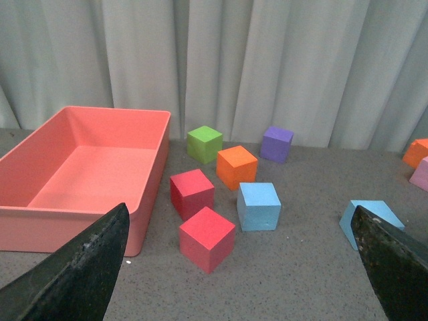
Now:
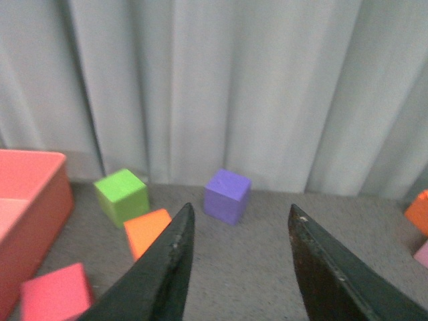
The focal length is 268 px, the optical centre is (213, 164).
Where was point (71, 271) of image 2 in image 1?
[197, 171]
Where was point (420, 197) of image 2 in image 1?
[412, 144]
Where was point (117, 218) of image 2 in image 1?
[204, 155]
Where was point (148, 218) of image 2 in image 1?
[232, 149]
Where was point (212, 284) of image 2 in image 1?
[276, 191]
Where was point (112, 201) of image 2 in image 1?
[203, 141]
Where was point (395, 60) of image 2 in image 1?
[391, 45]
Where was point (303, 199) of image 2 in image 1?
[328, 151]
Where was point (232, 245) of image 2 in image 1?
[284, 174]
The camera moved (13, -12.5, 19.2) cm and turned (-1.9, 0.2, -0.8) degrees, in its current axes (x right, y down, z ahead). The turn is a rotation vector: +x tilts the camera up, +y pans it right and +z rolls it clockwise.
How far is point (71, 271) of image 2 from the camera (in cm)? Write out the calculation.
Same point in image 1: (197, 171)
Lens distortion: small
Corrected for the turn = (197, 171) rotated by (1.9, -0.2, 0.8) degrees = (196, 162)
Parallax in x = 196 - 71 = 125 px
Pixels from centre = 196 - 213 = -17 px
Depth = (focal length * move right - pixels from centre * move ahead) / parallax = (268 * 13 - (-17) * 19.2) / 125 = (3484 - (-326.4)) / 125 = 3810.4 / 125 = 30.5 cm
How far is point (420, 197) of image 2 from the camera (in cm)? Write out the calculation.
Same point in image 1: (412, 144)
Lens distortion: small
Corrected for the turn = (412, 144) rotated by (1.9, -0.2, 0.8) degrees = (411, 138)
Parallax in y = 138 - 197 = -59 px
Pixels from centre = 138 - 164 = -26 px
Depth = (focal length * move down - pixels from centre * move ahead) / parallax = (268 * (-12.5) - (-26) * 19.2) / (-59) = (-3350 - (-499.2)) / (-59) = -2850.8 / (-59) = 48.3 cm
